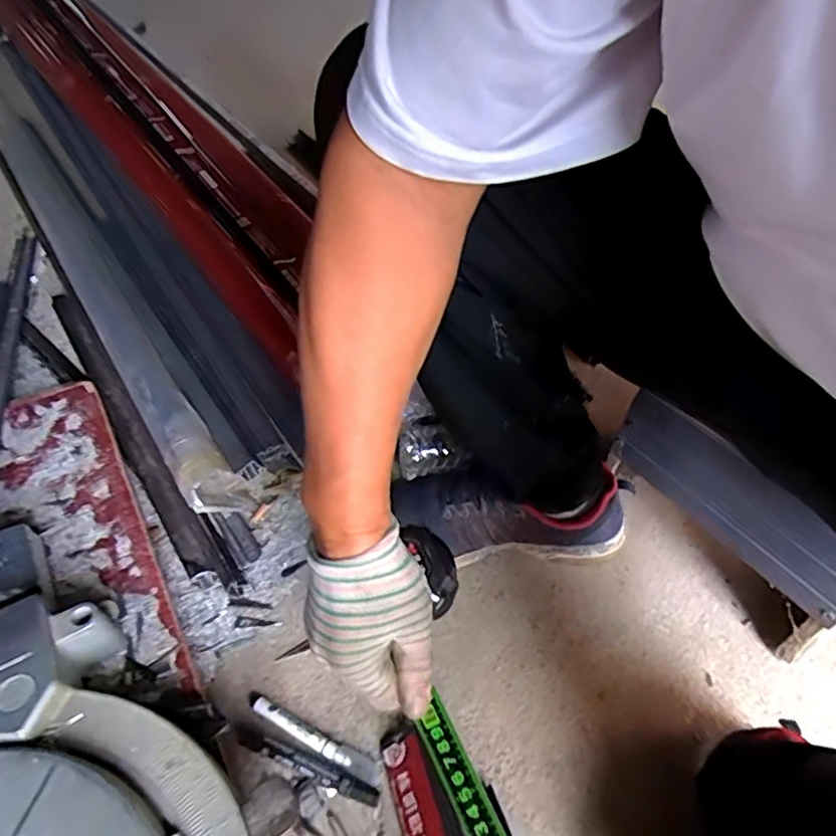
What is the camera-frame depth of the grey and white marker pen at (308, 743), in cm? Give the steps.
Opposite edges: (249, 703), (381, 778)
Physical size across the line of sight: about 13.0 cm
Size in pixels = sqrt((381 - 249)^2 + (778 - 703)^2) = 152 px
Focal length: about 600 px
Depth = focal length * physical size / size in pixels = 600 * 13.0 / 152 = 51.3 cm
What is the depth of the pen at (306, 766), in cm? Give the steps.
Opposite edges: (234, 727), (379, 801)
Physical size across the line of sight: about 13.6 cm
Size in pixels = sqrt((379 - 234)^2 + (801 - 727)^2) = 163 px
Depth = focal length * physical size / size in pixels = 600 * 13.6 / 163 = 50.1 cm
